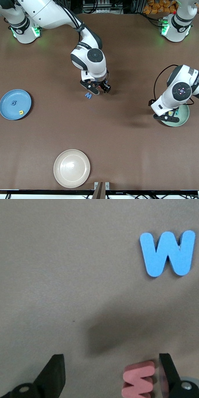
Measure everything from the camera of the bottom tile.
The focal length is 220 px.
the coral letter located at 138,384 horizontal side vs hand ... Right
sensor-to-coral letter located at 138,384 distance ... 17.5 cm
Cam view up-or-down from the tool axis for the coral letter located at 138,384 ... Down
